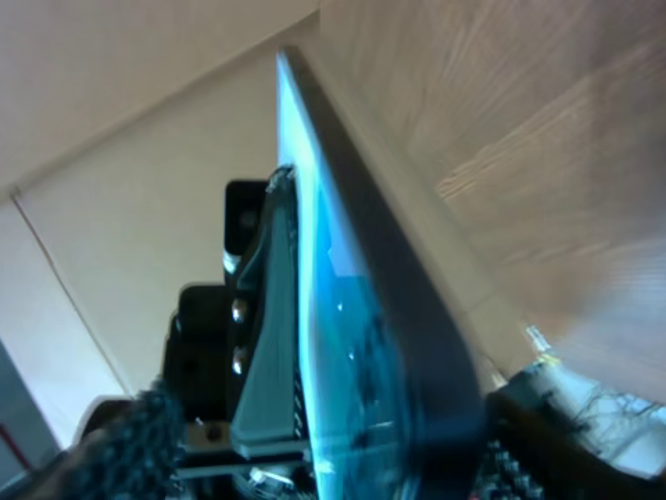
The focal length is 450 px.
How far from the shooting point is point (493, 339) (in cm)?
84.6

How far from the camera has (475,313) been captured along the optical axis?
847 millimetres

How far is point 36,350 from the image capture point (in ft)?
2.665

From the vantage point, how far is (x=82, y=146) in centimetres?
78.2

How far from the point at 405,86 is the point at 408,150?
165mm

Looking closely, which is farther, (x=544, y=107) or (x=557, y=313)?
(x=557, y=313)

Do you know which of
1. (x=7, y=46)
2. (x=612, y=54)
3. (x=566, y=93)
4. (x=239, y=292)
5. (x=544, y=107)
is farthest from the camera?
(x=7, y=46)

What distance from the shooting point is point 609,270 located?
1.685ft

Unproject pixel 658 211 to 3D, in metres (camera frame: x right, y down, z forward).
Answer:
(0.293, -0.034, 0.398)

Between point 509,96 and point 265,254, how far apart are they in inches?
17.07

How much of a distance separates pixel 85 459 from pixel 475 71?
538 mm

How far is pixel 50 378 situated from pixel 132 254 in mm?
265

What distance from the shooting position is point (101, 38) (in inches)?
22.78

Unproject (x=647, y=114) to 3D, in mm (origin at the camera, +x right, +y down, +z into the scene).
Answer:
(248, -107, 348)

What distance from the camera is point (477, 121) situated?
56.9cm

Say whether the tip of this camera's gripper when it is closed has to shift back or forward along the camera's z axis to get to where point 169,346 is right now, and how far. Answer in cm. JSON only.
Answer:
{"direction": "forward", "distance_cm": 8.3}

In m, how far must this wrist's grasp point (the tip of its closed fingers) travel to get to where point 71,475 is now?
0.050

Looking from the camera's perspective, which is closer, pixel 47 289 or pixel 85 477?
pixel 85 477

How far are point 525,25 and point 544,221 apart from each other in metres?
0.258

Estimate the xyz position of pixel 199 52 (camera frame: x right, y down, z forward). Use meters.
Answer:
(-0.215, -0.318, 0.722)

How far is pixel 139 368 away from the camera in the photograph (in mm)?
817

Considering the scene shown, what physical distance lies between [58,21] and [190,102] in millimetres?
318

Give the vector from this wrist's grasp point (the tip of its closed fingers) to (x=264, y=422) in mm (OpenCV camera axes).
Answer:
(-22, 18, 43)

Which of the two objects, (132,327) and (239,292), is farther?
(132,327)

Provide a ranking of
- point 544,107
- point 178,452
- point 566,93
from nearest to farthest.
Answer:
point 178,452, point 566,93, point 544,107

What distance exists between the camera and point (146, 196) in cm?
82.5

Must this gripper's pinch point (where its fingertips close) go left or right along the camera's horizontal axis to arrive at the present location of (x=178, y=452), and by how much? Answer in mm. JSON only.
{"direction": "left", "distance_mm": 32}
